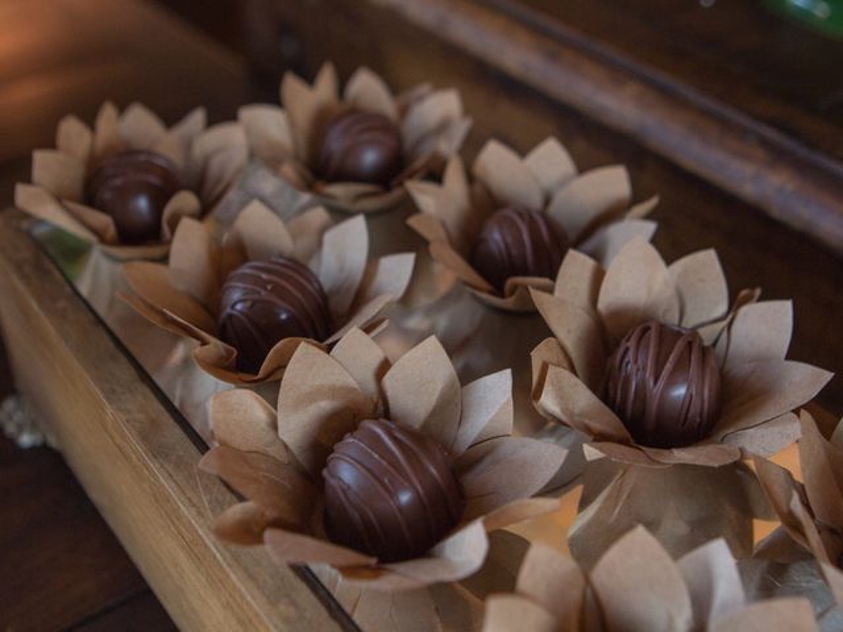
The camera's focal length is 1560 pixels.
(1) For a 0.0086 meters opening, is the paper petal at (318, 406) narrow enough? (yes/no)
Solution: No.
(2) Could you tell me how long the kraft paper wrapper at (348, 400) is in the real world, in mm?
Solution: It comes to about 78 millimeters.
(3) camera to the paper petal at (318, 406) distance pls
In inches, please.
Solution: Roughly 13.6 inches.
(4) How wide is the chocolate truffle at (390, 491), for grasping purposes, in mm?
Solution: 30 millimeters
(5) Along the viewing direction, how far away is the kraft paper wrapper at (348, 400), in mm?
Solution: 348 millimeters or so.
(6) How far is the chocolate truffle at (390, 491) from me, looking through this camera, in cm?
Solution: It's 32.5 centimeters away.
